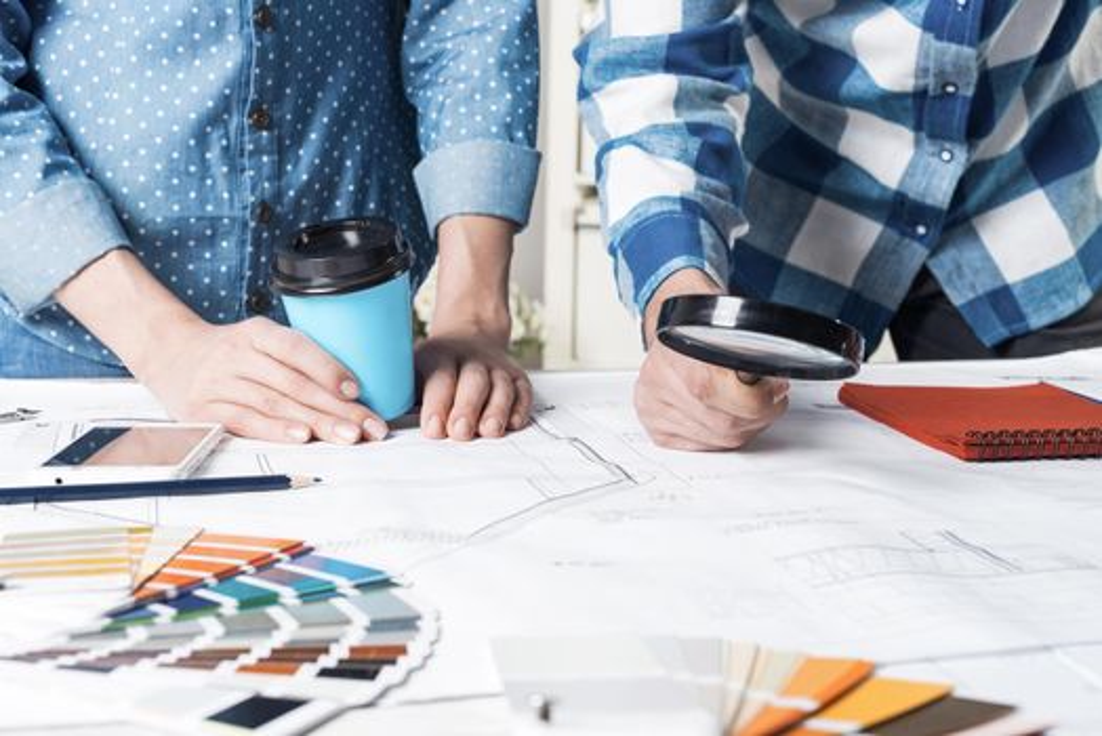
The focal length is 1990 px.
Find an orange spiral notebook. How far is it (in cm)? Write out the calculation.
Pixel: (987, 419)
Edge pixels: (842, 402), (1100, 432)
Size in pixels = √((1100 − 842)² + (432 − 402)²) = 260 px
Actual size ≈ 17.0 cm
Distance = focal length × actual size ÷ size in pixels = 1990 × 17.0 ÷ 260 = 130.1 cm
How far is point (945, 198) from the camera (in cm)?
161.4
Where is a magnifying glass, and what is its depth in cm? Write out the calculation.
Pixel: (760, 337)
Edge pixels: (659, 320), (861, 356)
Size in pixels = √((861 − 659)² + (356 − 320)²) = 205 px
Actual size ≈ 11.4 cm
Distance = focal length × actual size ÷ size in pixels = 1990 × 11.4 ÷ 205 = 110.7 cm
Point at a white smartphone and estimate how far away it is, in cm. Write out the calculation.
Pixel: (131, 453)
Edge pixels: (32, 472), (221, 436)
Size in pixels = √((221 − 32)² + (472 − 436)²) = 192 px
Actual size ≈ 11.5 cm
Distance = focal length × actual size ÷ size in pixels = 1990 × 11.5 ÷ 192 = 119.2 cm
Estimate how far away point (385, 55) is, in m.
1.57
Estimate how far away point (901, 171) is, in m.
1.62
